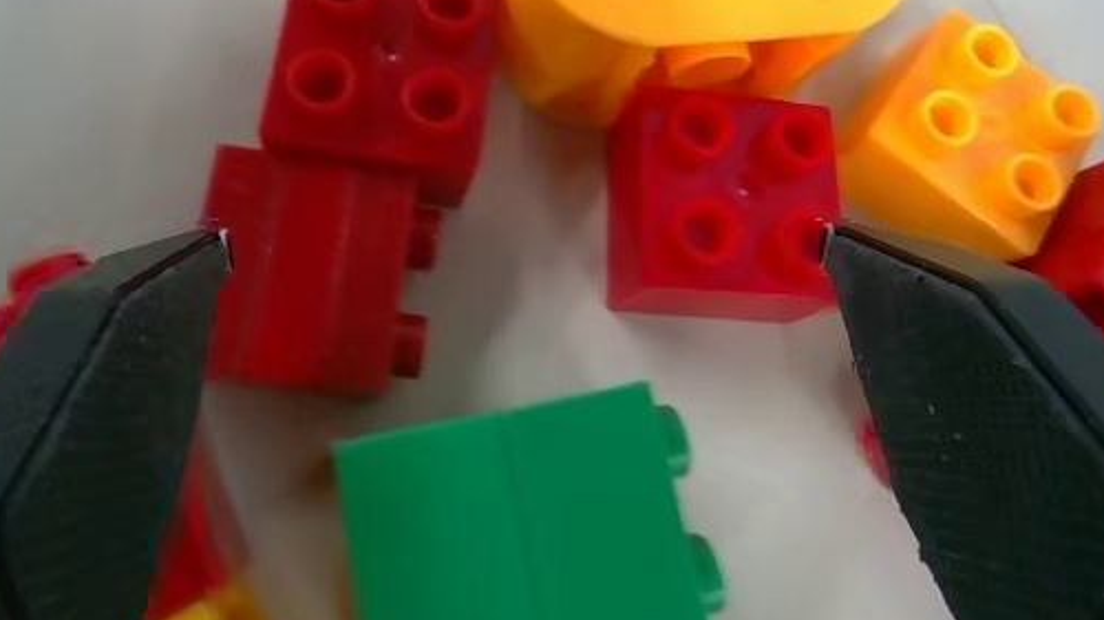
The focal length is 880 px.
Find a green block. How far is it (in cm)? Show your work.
Location: (528, 565)
Edge pixels: (356, 591), (681, 527)
Apparent size = √((681 - 356)² + (591 - 527)²) = 331 px
Physical size ≈ 3.8 cm
Distance = focal length · physical size / apparent size = 880 · 3.8 / 331 = 10.1 cm
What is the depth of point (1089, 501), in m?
0.061
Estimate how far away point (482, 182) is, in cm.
14.5
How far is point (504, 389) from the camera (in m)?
0.135
